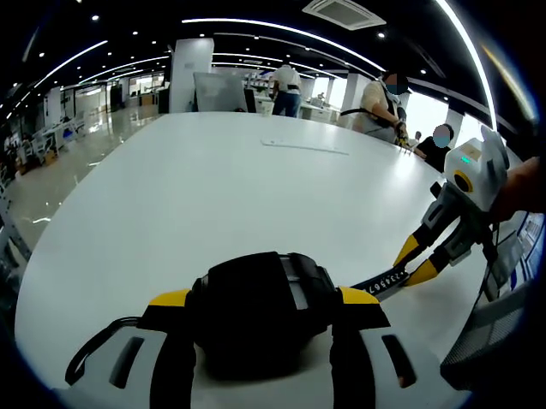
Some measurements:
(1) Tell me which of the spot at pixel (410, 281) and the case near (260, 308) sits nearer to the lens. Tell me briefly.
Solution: The case near (260, 308) is closer to the camera.
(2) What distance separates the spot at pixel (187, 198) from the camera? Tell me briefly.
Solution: Maybe 24.7 cm.
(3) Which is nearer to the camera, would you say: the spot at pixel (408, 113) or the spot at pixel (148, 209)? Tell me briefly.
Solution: Should be the spot at pixel (148, 209).
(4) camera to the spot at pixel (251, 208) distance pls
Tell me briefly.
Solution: 25.4 cm.
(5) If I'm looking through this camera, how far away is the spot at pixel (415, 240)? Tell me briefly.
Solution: I'd say 17.4 cm.
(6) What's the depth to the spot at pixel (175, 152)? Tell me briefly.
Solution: It's 38.0 cm away.
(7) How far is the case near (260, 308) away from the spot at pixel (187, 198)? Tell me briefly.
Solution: Estimated: 22.0 cm.
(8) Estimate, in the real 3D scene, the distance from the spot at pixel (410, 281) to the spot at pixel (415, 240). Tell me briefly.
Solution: They're about 5.2 cm apart.
